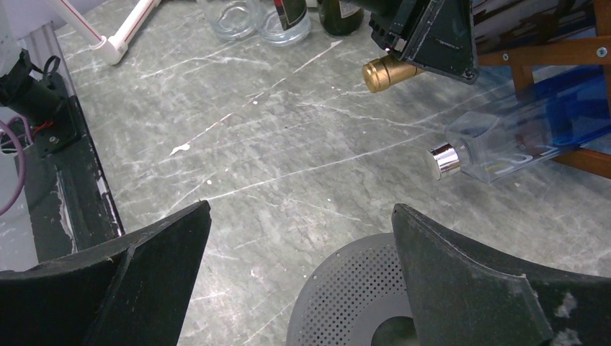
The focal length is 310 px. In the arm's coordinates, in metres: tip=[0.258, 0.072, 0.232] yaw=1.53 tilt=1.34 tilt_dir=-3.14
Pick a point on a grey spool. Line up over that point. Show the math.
Grey spool: pixel (353, 295)
Where the gripper would land: (337, 268)
Gap right in the picture ≈ 0.014 m
Gap up in the picture ≈ -0.023 m
Picture right, in the arm's axes = (cos(yaw), sin(yaw)) = (cos(1.53), sin(1.53)) = (0.041, 0.999)
Picture up, in the arm's axes = (-sin(yaw), cos(yaw)) = (-0.999, 0.041)
Move = gap right × picture right + gap up × picture up = 0.014 × (0.041, 0.999) + (-0.023) × (-0.999, 0.041) = (0.024, 0.013) m
Goal = tip + move = (0.258, 0.072) + (0.024, 0.013) = (0.282, 0.085) m
Distance to move = √(0.024² + 0.013²) = 0.027 m
Lined up before the move (within 0.02 m)? 0.027 ≥ 0.02, so no
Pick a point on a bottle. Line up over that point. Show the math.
Bottle: pixel (510, 135)
Where the gripper would land: (337, 268)
Gap right in the picture ≈ 0.167 m
Gap up in the picture ≈ 0.109 m
Picture right, in the arm's axes = (cos(yaw), sin(yaw)) = (cos(1.53), sin(1.53)) = (0.041, 0.999)
Picture up, in the arm's axes = (-sin(yaw), cos(yaw)) = (-0.999, 0.041)
Move = gap right × picture right + gap up × picture up = 0.167 × (0.041, 0.999) + 0.109 × (-0.999, 0.041) = (-0.102, 0.171) m
Goal = tip + move = (0.258, 0.072) + (-0.102, 0.171) = (0.156, 0.243) m
Distance to move = √((-0.102)² + 0.171²) = 0.199 m
Lined up before the move (within 0.02 m)? 0.199 ≥ 0.02, so no
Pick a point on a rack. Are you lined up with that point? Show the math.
Rack: pixel (580, 50)
Where the gripper would land: (337, 268)
Gap right in the picture ≈ 0.215 m
Gap up in the picture ≈ 0.154 m
Picture right, in the arm's axes = (cos(yaw), sin(yaw)) = (cos(1.53), sin(1.53)) = (0.041, 0.999)
Picture up, in the arm's axes = (-sin(yaw), cos(yaw)) = (-0.999, 0.041)
Move = gap right × picture right + gap up × picture up = 0.215 × (0.041, 0.999) + 0.154 × (-0.999, 0.041) = (-0.145, 0.221) m
Goal = tip + move = (0.258, 0.072) + (-0.145, 0.221) = (0.113, 0.293) m
Distance to move = √((-0.145)² + 0.221²) = 0.264 m
Lined up (within 0.02 m)? 0.264 ≥ 0.02, so no
